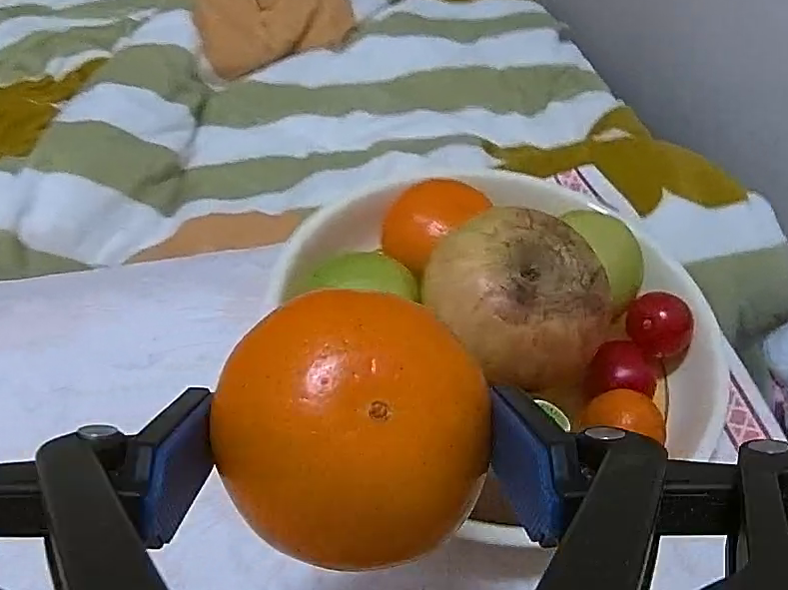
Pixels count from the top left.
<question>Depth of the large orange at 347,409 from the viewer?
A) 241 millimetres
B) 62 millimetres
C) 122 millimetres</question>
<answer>C) 122 millimetres</answer>
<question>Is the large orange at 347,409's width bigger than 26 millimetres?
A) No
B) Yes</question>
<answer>B) Yes</answer>
